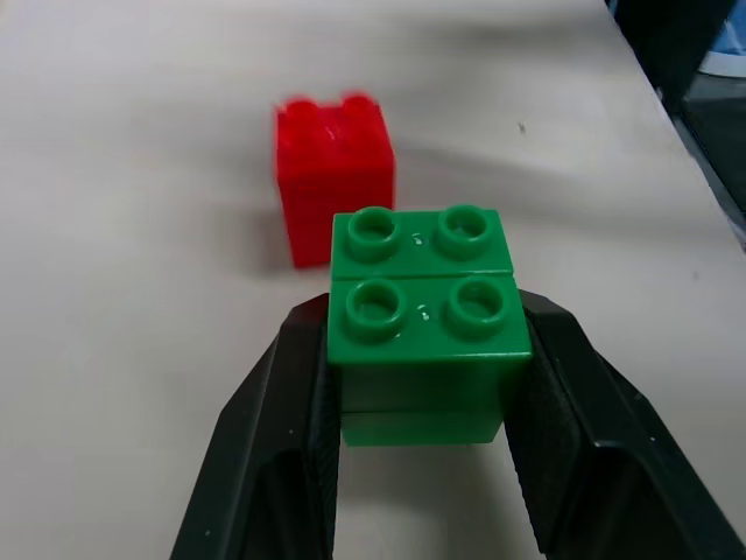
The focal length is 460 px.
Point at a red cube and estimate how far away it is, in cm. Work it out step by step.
Position in the image: (335, 154)
Opposite edges: (277, 184), (392, 175)
Size in pixels = √((392 − 277)² + (184 − 175)²) = 115 px
Actual size ≈ 2.9 cm
Depth = focal length × actual size / size in pixels = 460 × 2.9 / 115 = 11.6 cm
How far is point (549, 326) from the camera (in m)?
0.076
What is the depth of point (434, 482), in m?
0.087
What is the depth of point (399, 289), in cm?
7.5
